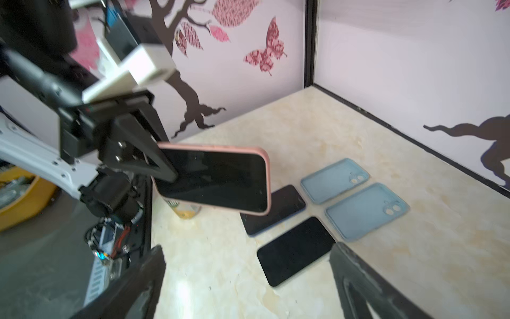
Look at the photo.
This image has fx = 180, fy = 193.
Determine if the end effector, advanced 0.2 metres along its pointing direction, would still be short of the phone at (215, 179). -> No
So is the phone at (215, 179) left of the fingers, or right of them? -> left
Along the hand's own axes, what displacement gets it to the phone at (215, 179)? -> Left by 0.033 metres, down by 0.026 metres, forward by 0.100 metres
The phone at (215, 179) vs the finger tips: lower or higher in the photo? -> Higher
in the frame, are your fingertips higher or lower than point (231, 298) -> Higher
